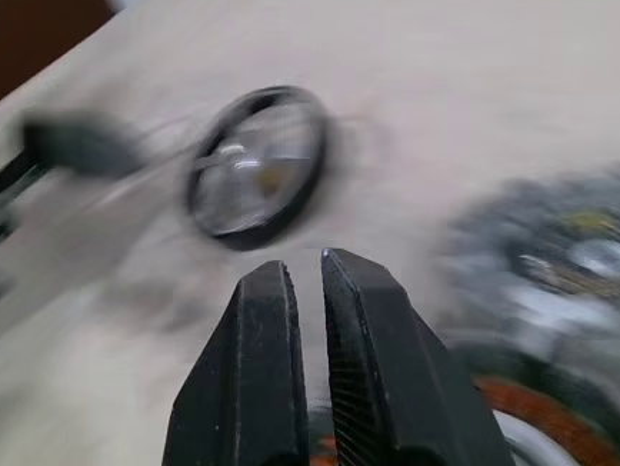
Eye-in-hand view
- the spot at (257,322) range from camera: 7.2 cm
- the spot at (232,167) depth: 28.3 cm
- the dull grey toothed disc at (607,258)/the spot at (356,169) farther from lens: The spot at (356,169)
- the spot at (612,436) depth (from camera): 13.0 cm
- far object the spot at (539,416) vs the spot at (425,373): The spot at (539,416)
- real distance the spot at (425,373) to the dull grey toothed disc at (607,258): 11.6 cm
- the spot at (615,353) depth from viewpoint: 14.6 cm
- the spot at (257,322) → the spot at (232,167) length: 21.9 cm
